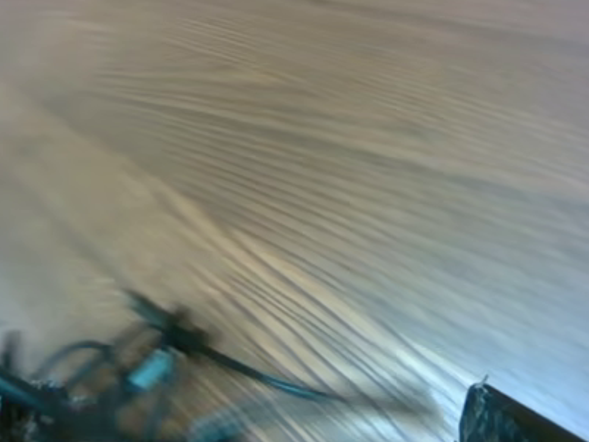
Q1. Let me know the depth of the spot at pixel (x=503, y=146). [centimeters] Just the number.
A1. 29.1

Q2. Determine the additional camera distance of the spot at pixel (x=275, y=34) over the spot at pixel (x=466, y=185). [centimeters] Just the number.
A2. 12.7

Q3. Which is at less depth: the spot at pixel (x=87, y=75) or the spot at pixel (x=492, y=329)?
A3. spot at pixel (x=492, y=329)

Q4. What is the Euclidean distance between the spot at pixel (x=492, y=329) and the spot at pixel (x=466, y=185), in centimeters? Just the number.
A4. 8.5

Q5. Given 60 centimetres, is the spot at pixel (x=147, y=191) nearer the camera than that? Yes or no?
A5. yes

Q6. Distance of the spot at pixel (x=410, y=430) from the lens, in centimeters? Just the number.
A6. 23.1

Q7. What is the distance between the spot at pixel (x=147, y=191) and the spot at pixel (x=410, y=430), measured point to point, in centimeters? Just the number.
A7. 25.3

